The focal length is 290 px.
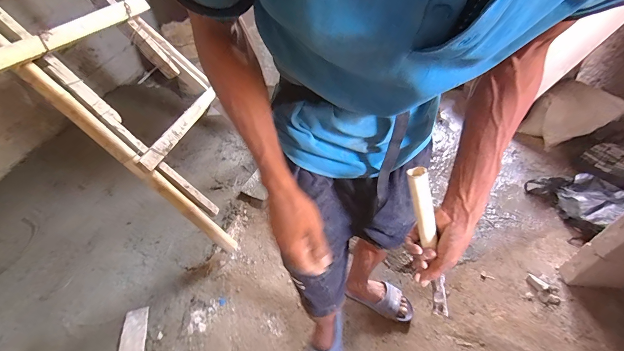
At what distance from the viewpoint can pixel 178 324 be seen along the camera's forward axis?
1108 mm

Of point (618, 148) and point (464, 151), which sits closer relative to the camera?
point (464, 151)

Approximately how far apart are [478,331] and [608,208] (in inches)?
34.35

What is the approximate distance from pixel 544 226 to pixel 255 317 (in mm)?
1390

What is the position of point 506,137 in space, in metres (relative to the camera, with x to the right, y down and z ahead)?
(0.272, -0.052, 0.410)

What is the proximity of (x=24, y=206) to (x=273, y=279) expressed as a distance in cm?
147.3

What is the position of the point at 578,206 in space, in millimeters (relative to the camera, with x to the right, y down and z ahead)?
(1265, 148, 1396)

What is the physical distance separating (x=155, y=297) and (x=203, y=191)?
0.584m

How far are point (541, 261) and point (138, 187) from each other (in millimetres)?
2045

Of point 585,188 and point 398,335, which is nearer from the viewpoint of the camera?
point 398,335

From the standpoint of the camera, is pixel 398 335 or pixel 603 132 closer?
pixel 398 335

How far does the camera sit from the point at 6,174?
5.864 feet

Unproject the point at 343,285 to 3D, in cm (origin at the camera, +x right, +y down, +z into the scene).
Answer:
(6.4, 22.1, 59.0)

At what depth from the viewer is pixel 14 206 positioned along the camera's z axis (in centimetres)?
159.6

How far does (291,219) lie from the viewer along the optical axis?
1.337 feet

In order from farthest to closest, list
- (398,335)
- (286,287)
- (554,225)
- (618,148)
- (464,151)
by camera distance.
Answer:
(618,148) → (554,225) → (286,287) → (398,335) → (464,151)

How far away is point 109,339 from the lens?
1.078 m

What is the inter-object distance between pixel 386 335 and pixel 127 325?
3.151 feet

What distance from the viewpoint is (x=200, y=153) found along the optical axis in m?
1.860

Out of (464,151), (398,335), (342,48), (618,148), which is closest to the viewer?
(342,48)

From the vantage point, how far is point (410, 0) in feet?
0.668

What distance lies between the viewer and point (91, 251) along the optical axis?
1372 millimetres

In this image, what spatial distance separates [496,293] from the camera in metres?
1.169
